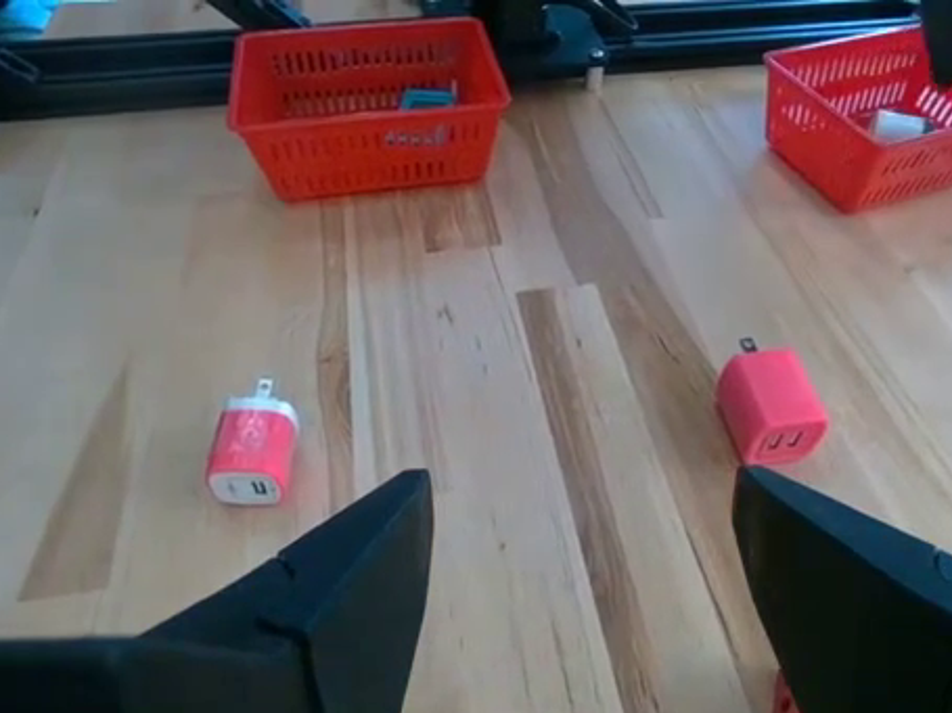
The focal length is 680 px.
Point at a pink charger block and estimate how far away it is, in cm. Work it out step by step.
Pixel: (766, 398)
Edges: (725, 419), (810, 384)
Size in pixels = sqrt((810 - 725)**2 + (419 - 384)**2) = 92 px
Physical size ~ 3.8 cm
Depth = focal length * physical size / size in pixels = 680 * 3.8 / 92 = 28.1 cm
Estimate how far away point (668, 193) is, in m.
0.425
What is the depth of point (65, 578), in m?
0.260
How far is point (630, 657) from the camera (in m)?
0.248
